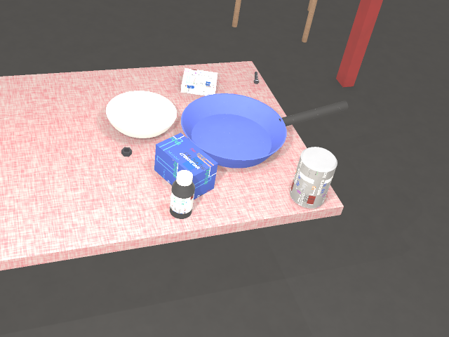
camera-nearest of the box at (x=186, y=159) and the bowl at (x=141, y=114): The box
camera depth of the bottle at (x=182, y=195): 3.4 ft
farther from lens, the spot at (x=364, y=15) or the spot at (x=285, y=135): The spot at (x=364, y=15)
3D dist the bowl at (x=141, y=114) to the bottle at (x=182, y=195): 1.1 ft
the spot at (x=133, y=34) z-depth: 9.1 ft
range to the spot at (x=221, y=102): 4.4 ft
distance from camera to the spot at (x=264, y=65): 9.0 ft
